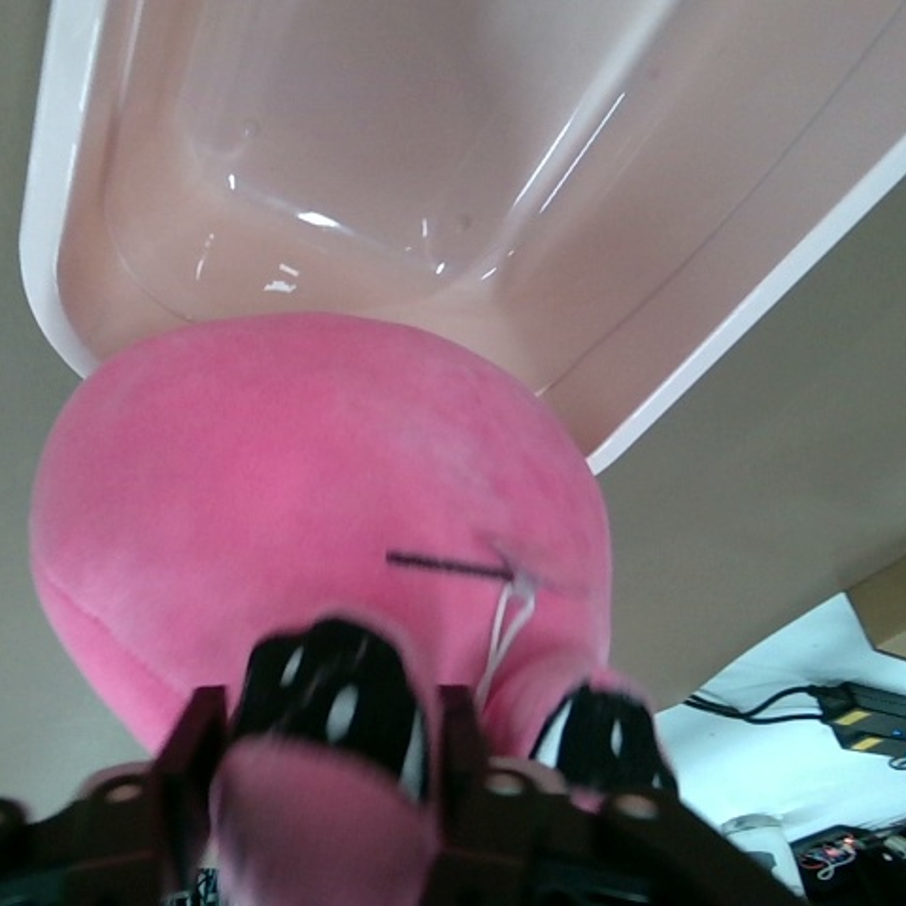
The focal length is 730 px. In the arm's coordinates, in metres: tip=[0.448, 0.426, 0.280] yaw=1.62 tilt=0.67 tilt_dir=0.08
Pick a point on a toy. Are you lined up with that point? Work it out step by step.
Toy: pixel (323, 518)
Going straight down, the gripper lands at: (334, 185)
Offset right in the picture ≈ -0.002 m
Offset up in the picture ≈ 0.016 m (measured in the arm's xy plane; from this camera angle, the point appears below the landing spot)
Picture right, in the arm's axes = (cos(yaw), sin(yaw)) = (cos(1.62), sin(1.62)) = (-0.049, 0.999)
Picture up, in the arm's axes = (-sin(yaw), cos(yaw)) = (-0.999, -0.049)
Move = offset right · picture right + offset up · picture up = -0.002 · (-0.049, 0.999) + 0.016 · (-0.999, -0.049) = (-0.016, -0.003) m
Goal = tip + move = (0.448, 0.426) + (-0.016, -0.003) = (0.432, 0.423) m
Distance to move = √((-0.016)² + (-0.003)²) = 0.016 m
Lined up (within 0.02 m)? 0.016 < 0.02, so yes
